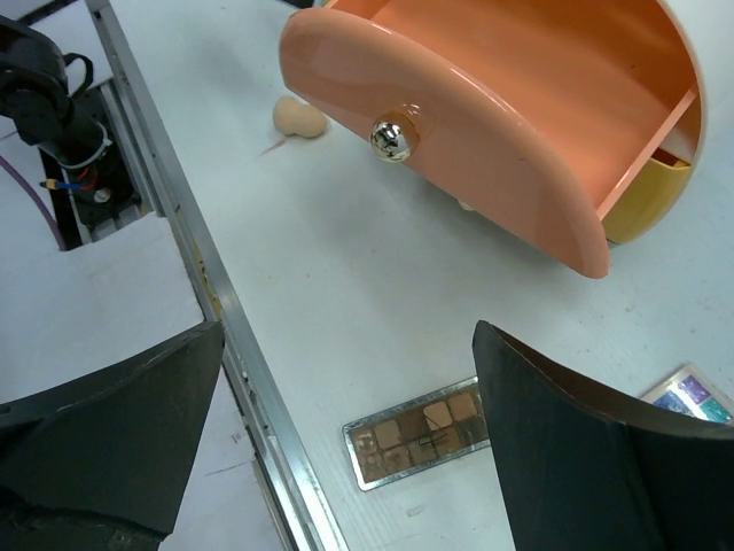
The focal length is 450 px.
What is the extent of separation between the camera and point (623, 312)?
35.8cm

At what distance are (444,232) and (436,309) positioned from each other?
7.4cm

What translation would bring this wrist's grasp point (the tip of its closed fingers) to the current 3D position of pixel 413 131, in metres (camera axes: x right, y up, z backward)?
(0.027, 0.084, -0.052)

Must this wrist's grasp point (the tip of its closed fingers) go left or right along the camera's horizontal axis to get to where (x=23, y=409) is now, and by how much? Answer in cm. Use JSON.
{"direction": "left", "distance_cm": 5.3}

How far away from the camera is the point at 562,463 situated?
0.082 metres

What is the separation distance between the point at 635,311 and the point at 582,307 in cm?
4.1

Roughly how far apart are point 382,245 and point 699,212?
27.1cm

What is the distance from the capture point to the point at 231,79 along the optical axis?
53.6cm

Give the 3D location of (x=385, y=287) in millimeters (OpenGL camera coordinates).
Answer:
(17, -5, -405)

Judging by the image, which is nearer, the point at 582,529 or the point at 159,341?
the point at 582,529

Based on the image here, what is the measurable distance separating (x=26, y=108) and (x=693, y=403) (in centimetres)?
62.3

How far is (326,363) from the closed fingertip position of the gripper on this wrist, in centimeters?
24.9

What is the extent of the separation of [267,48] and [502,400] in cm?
55.2

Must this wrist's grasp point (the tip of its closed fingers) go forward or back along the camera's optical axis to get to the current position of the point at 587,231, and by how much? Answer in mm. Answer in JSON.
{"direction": "forward", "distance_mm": 26}

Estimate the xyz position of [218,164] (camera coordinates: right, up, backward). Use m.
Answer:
(-0.164, 0.129, -0.492)

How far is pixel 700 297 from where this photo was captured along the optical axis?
35.2cm

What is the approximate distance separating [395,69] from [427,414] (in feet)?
0.857

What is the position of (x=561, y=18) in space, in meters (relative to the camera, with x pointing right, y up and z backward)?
(0.106, 0.143, -0.242)

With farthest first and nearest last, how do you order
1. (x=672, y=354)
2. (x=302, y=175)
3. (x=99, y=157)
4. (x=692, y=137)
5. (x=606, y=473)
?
1. (x=99, y=157)
2. (x=302, y=175)
3. (x=672, y=354)
4. (x=692, y=137)
5. (x=606, y=473)

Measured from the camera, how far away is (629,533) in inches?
2.60

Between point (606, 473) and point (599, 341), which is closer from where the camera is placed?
point (606, 473)

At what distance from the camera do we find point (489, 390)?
0.130 meters

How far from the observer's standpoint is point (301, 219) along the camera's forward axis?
1.465 ft

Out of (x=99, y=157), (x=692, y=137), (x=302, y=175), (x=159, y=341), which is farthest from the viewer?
(x=99, y=157)

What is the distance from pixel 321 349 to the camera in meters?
0.396

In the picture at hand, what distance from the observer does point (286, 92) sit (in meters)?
0.511

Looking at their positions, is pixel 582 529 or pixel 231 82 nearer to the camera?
pixel 582 529
